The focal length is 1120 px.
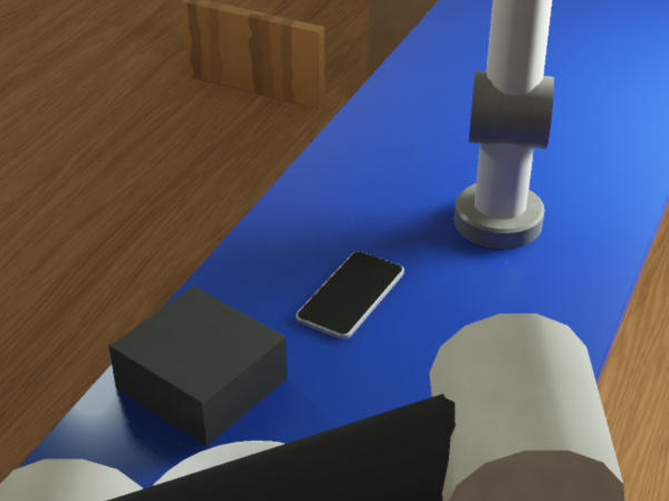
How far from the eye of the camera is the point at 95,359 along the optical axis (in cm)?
255.7

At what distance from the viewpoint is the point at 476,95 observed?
141.3 centimetres

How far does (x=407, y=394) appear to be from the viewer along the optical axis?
1.305 m

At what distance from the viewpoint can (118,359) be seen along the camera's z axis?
4.177 feet

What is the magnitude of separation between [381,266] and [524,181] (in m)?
0.222

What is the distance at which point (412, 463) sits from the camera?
64.5 centimetres

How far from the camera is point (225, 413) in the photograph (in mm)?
1245

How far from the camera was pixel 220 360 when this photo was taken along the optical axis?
1.252m

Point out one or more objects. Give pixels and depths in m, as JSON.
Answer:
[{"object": "phone", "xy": [350, 295], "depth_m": 1.434}, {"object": "box", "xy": [199, 364], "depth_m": 1.248}]

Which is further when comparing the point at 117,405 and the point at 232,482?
the point at 117,405

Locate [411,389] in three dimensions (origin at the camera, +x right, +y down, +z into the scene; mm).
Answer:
(90, 163, 1311)

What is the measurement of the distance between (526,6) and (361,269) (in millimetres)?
396

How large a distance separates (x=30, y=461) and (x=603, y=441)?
30.50 inches

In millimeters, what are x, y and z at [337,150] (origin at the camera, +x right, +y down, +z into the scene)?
(5, -153, 1718)

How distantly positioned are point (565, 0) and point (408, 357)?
105.3 cm

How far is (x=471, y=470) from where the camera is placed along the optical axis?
614 millimetres

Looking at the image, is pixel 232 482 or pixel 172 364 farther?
pixel 172 364

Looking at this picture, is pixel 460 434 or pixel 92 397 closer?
pixel 460 434
